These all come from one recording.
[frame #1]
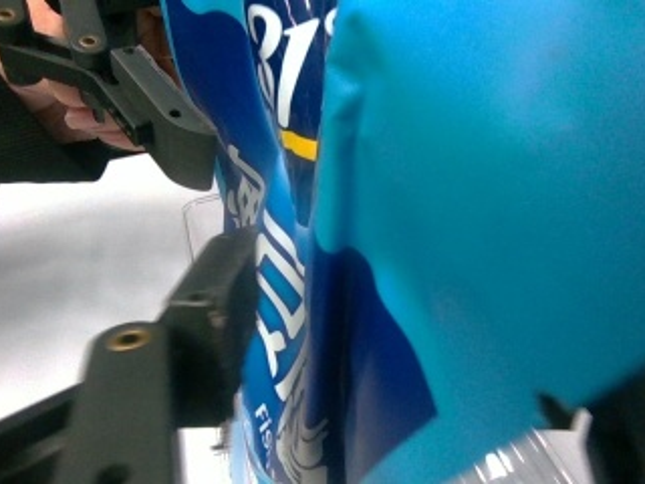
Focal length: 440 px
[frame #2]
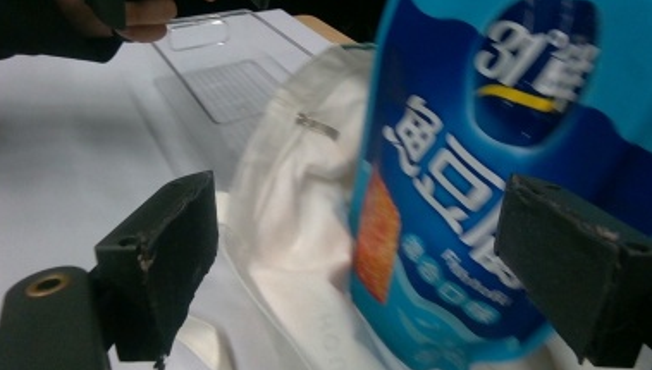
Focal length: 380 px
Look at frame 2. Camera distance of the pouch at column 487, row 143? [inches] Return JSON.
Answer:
{"result_in": 6.7}
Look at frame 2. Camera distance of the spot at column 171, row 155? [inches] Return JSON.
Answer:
{"result_in": 15.8}
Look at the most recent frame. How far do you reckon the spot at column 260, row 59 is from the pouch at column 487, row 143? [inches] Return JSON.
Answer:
{"result_in": 19.2}
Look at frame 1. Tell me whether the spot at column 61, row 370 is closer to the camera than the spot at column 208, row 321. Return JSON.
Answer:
{"result": false}
